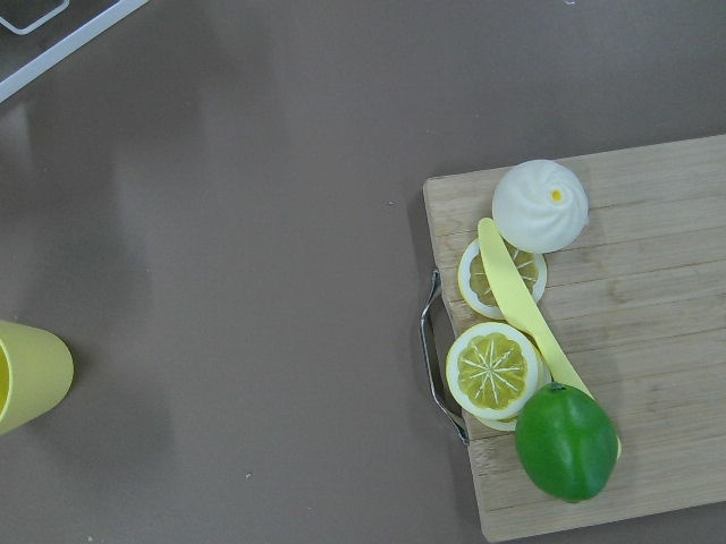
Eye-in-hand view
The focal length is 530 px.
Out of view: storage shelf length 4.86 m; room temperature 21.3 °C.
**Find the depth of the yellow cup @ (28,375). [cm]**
~29.4 centimeters.

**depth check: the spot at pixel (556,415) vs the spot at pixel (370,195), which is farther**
The spot at pixel (370,195).

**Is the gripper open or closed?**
The gripper can't be clearly seen in this photo, so I can't tell whether it's open or closed.

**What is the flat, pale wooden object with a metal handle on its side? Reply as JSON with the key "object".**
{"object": "cutting board"}

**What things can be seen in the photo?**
There is a wooden board with a metal handle, some lemon slices, a yellow knife, a green lime-like fruit, a white swirled bun-like object, a yellow cup and part of a light-coloured frame on a brownish-grey surface.

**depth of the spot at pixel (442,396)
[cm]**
~35.4 centimeters.

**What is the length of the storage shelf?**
The storage shelf is 4.86 m long.

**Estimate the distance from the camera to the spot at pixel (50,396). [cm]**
~32.5 centimeters.

